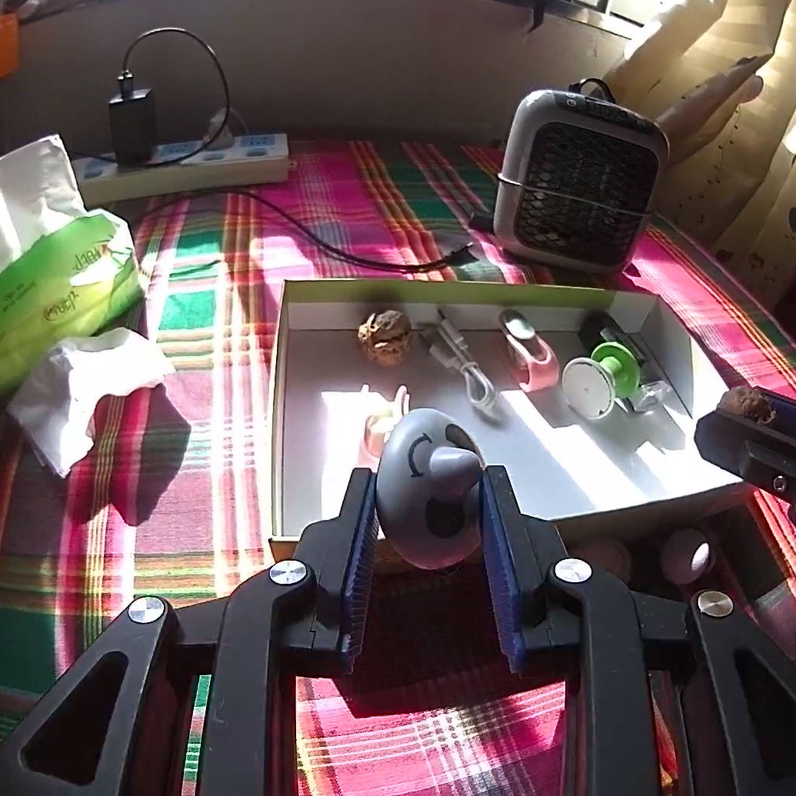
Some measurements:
Operator: In a per-half count of items, which half's total, left or right, does the white box at (673, 329) add to?
[A] left
[B] right
Robot: B
Operator: Suppose a robot must pull the white box at (673, 329), not push it, so it ends up further off-centre in the image. Which side of the white box at (673, 329) should the gripper hold, right or left?
[A] left
[B] right
Robot: B
